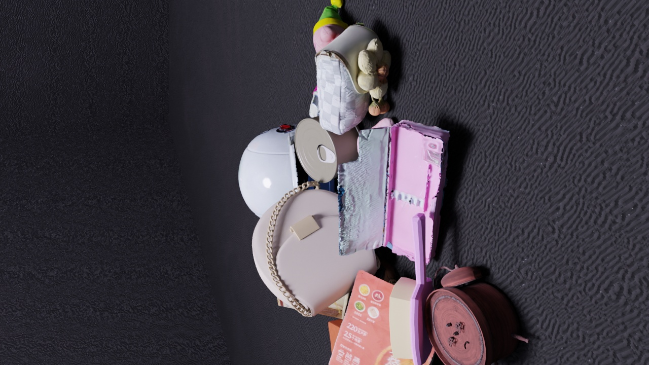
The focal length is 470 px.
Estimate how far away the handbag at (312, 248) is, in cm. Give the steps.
Edges: (274, 204), (342, 297)
Real size ≈ 21.4 cm
Size in the image = √((342 - 274)² + (297 - 204)²) = 115 px
Distance = focal length × real size / size in the image = 470 × 21.4 / 115 = 87.5 cm
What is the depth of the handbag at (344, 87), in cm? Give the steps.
Edges: (352, 24), (338, 134)
Real size ≈ 18.7 cm
Size in the image = √((352 - 338)² + (134 - 24)²) = 111 px
Distance = focal length × real size / size in the image = 470 × 18.7 / 111 = 79.2 cm
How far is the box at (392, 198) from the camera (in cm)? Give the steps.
Edges: (411, 121), (411, 261)
Real size ≈ 21.0 cm
Size in the image = 261 - 121 = 140 px
Distance = focal length × real size / size in the image = 470 × 21.0 / 140 = 70.5 cm
